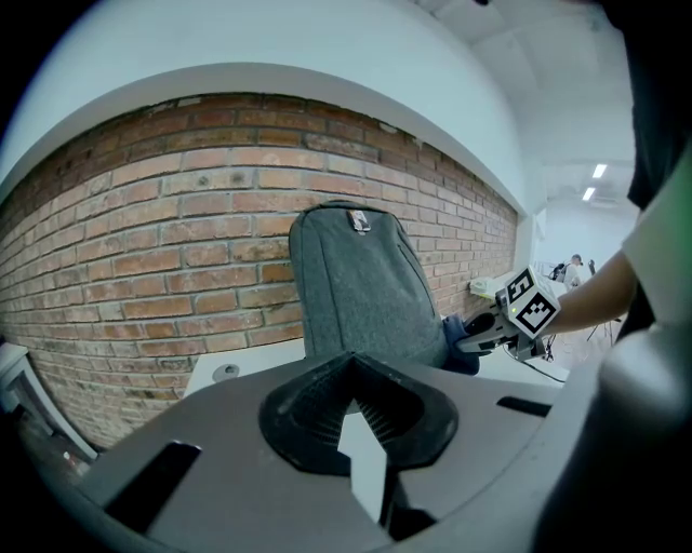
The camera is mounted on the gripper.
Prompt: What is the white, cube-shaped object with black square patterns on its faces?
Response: A cube of fiducial markers

Prompt: What's the distance to the point near (465,361) from the camera position? Don't use digits.
Response: ten inches

Prompt: Work out how far the grey backpack near (362,291) is from the point near (465,361). Don't use digits.
Response: ten inches

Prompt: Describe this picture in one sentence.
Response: A grey backpack stands on a white table against a brick wall, while a person's arm reaches in beside it with a gripper device carrying a cube of black-and-white markers.

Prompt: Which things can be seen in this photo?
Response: Backpack, white table, brick wall, person's arm, marker cube, grippers, ceiling lights

Prompt: For this image, determine the depth of the surface at (302,173). Don't use digits.
Response: fifteen inches

